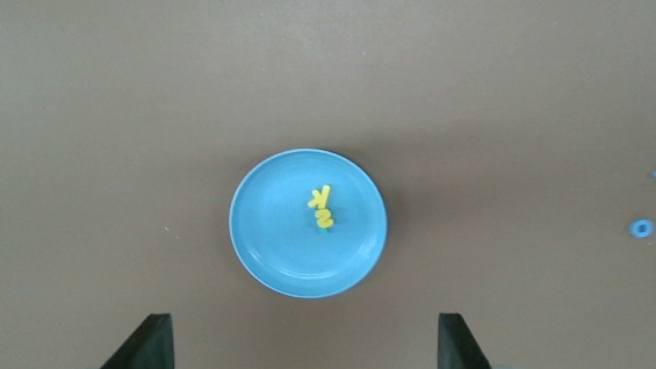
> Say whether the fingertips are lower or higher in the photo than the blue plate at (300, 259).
lower
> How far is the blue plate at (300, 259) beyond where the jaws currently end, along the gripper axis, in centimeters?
42.0
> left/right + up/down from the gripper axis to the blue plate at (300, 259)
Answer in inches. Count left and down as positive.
[1.5, 4.5]
